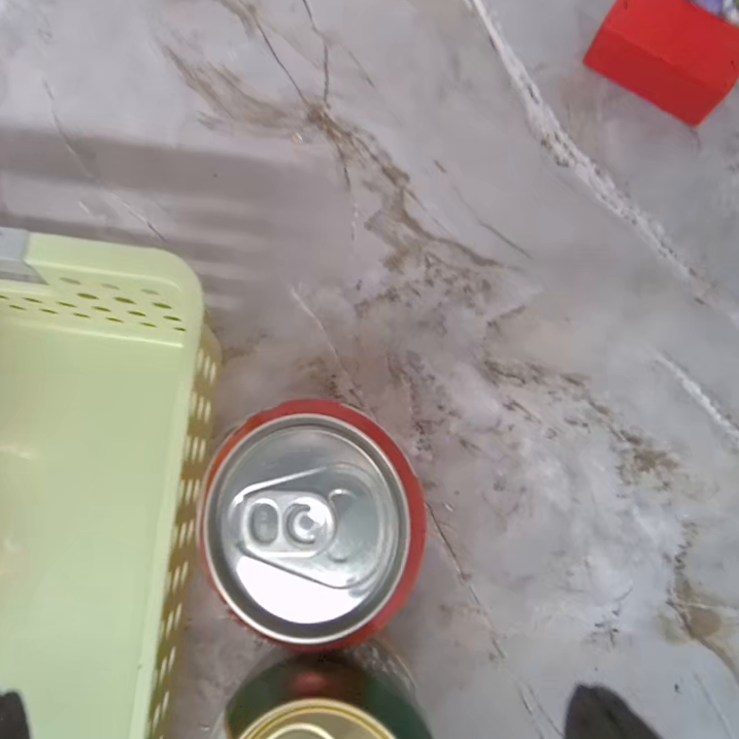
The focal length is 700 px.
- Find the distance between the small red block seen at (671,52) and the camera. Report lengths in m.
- 0.290 meters
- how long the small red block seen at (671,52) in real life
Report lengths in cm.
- 5.8 centimeters
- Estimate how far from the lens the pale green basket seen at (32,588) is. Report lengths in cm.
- 29.5 centimeters
